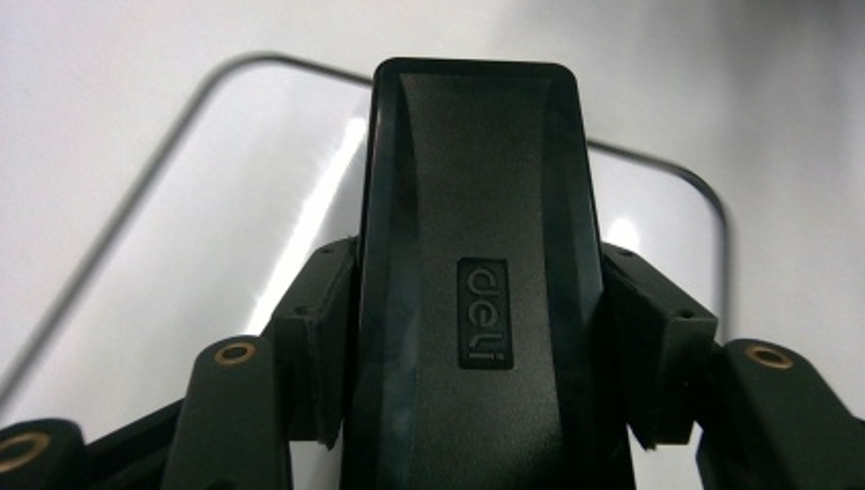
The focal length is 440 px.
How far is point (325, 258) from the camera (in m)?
0.085
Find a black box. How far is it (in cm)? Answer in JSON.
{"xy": [474, 297], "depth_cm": 7.7}
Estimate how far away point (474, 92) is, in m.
0.094
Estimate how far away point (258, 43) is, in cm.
15.2
